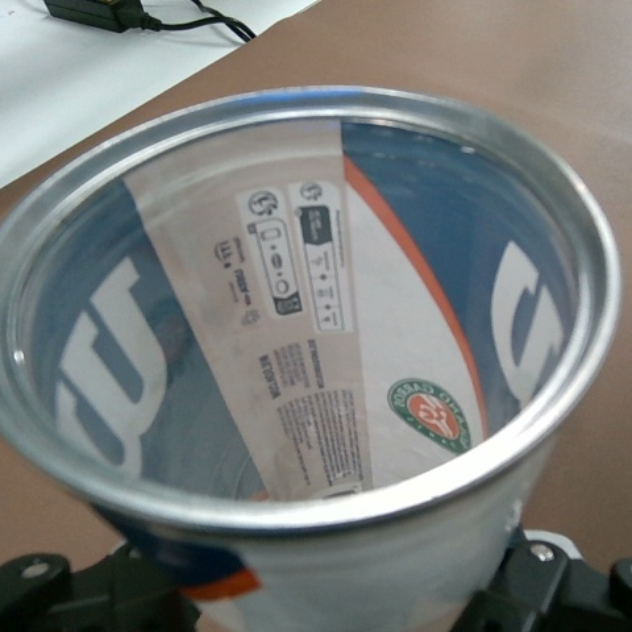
Prompt: Along the hand's own axes, what displacement gets it to the labelled can @ 296,328? Use cm. Roughly is fine.
Response: Left: 2 cm; up: 6 cm; forward: 0 cm

